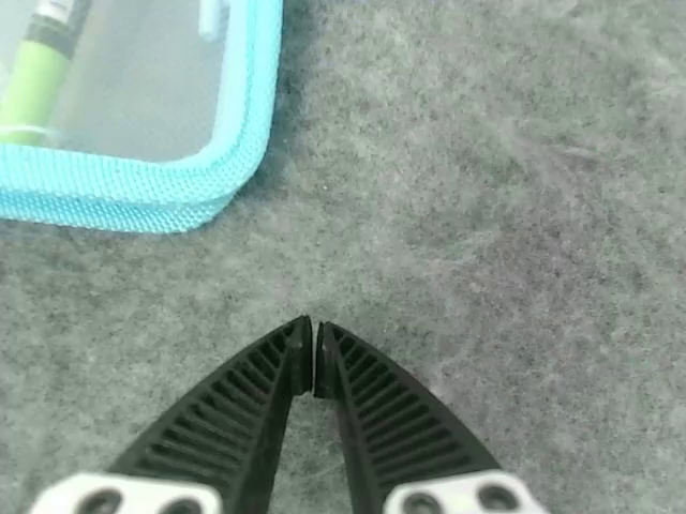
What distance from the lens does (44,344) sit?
12.7 cm

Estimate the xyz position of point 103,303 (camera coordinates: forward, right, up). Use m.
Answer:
(0.130, -0.067, -0.012)

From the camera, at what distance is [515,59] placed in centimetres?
15.2

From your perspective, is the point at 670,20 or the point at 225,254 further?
the point at 670,20

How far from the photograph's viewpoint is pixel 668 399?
0.492 ft

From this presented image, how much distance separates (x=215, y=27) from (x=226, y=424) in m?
0.11

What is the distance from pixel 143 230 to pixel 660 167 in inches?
6.27

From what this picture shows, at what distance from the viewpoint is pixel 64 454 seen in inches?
4.94

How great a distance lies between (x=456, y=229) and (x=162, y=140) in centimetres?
8.7

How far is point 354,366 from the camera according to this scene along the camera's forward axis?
0.355 feet

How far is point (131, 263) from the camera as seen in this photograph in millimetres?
131

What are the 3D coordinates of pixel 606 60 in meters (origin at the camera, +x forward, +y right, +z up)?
(0.157, 0.082, 0.064)

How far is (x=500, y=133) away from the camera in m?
0.15

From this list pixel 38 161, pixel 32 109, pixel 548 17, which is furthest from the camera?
pixel 548 17

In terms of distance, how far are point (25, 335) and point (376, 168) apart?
10.5 centimetres

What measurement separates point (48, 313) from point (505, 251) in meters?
0.13

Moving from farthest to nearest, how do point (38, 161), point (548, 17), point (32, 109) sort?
point (548, 17), point (32, 109), point (38, 161)

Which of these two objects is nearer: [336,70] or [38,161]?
[38,161]

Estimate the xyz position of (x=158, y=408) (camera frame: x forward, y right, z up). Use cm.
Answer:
(13.0, -5.2, -4.0)

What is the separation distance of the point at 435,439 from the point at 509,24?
0.426 ft

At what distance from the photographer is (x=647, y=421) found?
148 millimetres

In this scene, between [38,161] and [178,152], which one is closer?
[38,161]

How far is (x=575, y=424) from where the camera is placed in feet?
0.47
